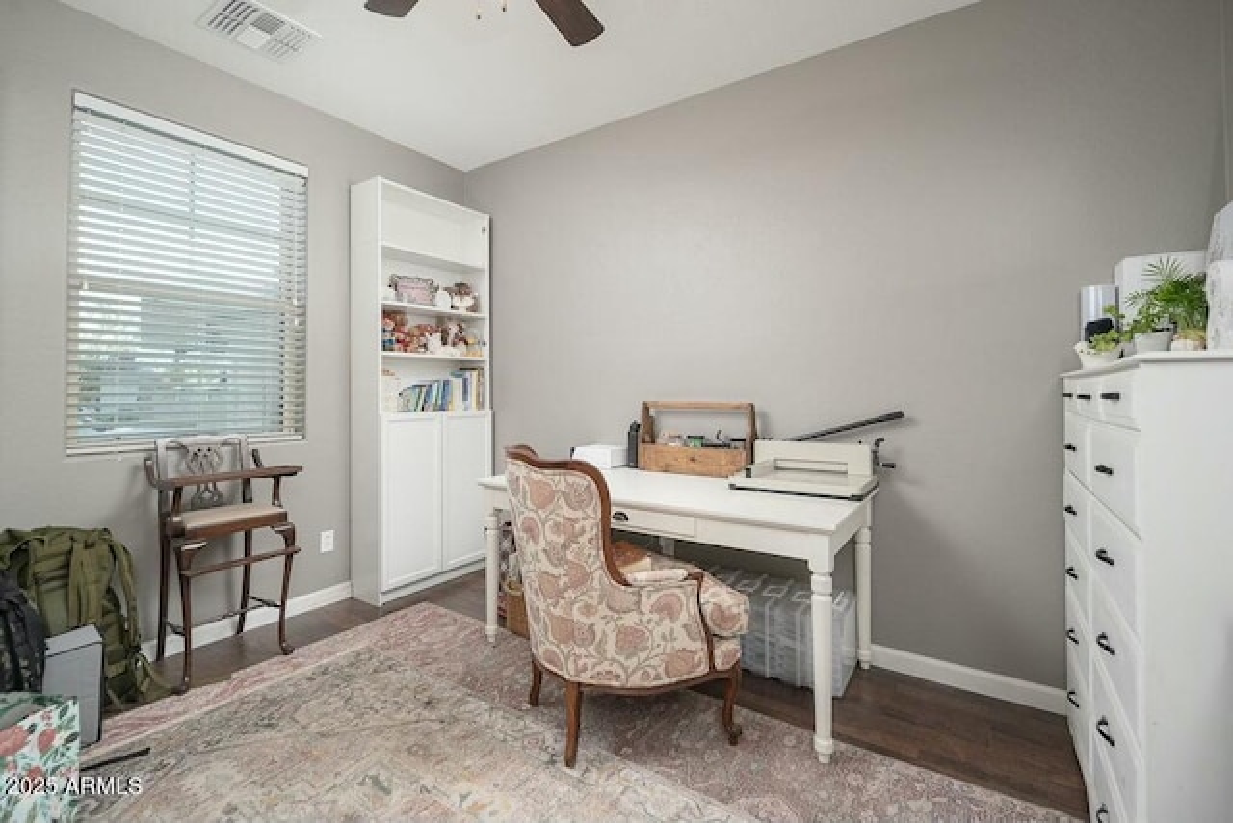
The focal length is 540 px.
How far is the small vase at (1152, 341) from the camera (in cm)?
133.3
